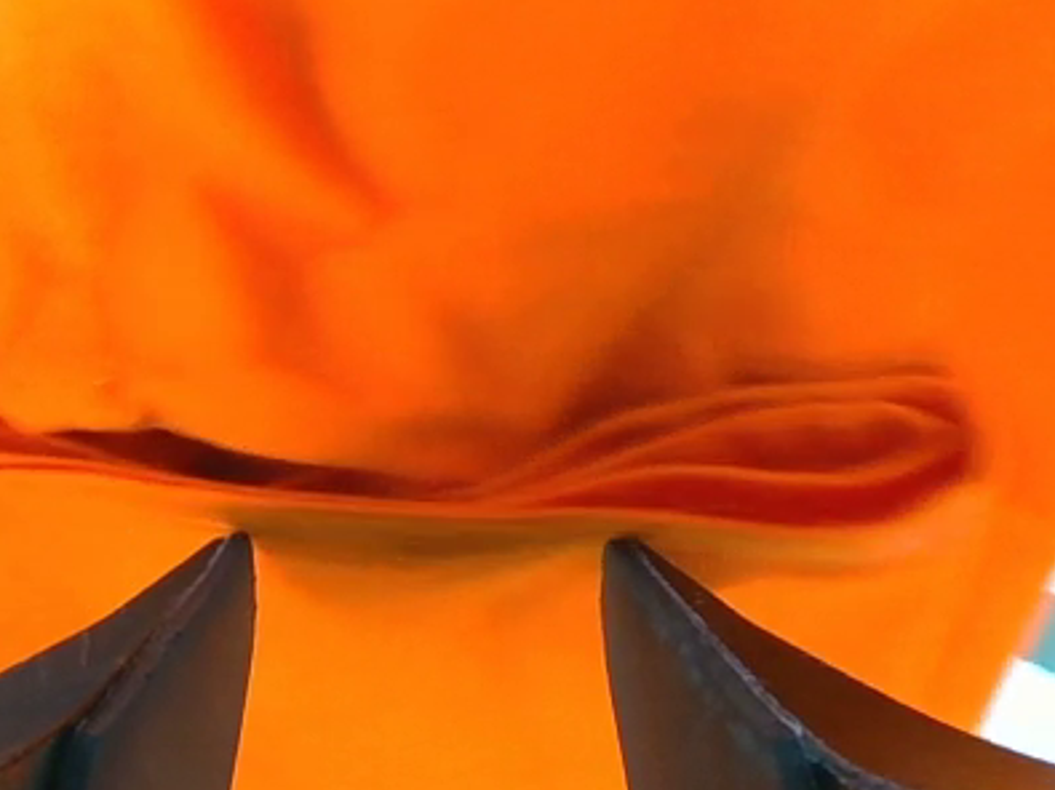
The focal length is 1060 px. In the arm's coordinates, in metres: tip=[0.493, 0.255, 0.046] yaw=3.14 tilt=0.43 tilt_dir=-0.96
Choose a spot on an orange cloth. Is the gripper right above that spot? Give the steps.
Orange cloth: pixel (442, 182)
Going straight down, the gripper lands at: (446, 513)
Offset right in the picture ≈ -0.003 m
Offset up in the picture ≈ 0.048 m
Picture right, in the arm's axes = (cos(yaw), sin(yaw)) = (cos(3.14), sin(3.14)) = (-1.000, 0.002)
Picture up, in the arm's axes = (-sin(yaw), cos(yaw)) = (-0.002, -1.000)
Move = offset right × picture right + offset up × picture up = -0.003 × (-1.000, 0.002) + 0.048 × (-0.002, -1.000) = (0.003, -0.048) m
New position = tip + move = (0.493, 0.255) + (0.003, -0.048) = (0.496, 0.207) m
Length of the move = √(0.003² + (-0.048)²) = 0.048 m
Lined up (within 0.02 m)? 0.048 ≥ 0.02, so no
